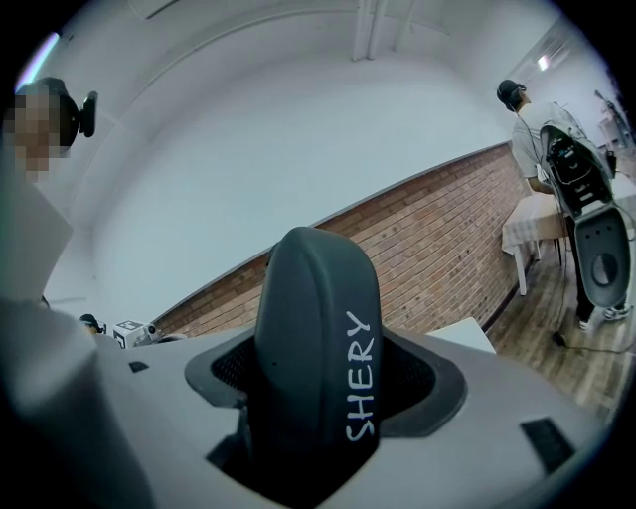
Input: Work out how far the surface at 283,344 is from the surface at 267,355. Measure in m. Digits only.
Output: 0.013
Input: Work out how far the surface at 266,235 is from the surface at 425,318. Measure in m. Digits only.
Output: 1.114
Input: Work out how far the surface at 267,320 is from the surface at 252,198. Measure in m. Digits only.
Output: 0.820
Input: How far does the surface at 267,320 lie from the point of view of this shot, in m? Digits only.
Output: 0.080
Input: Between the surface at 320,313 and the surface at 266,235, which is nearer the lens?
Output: surface at 320,313
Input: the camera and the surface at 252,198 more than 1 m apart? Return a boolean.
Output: False
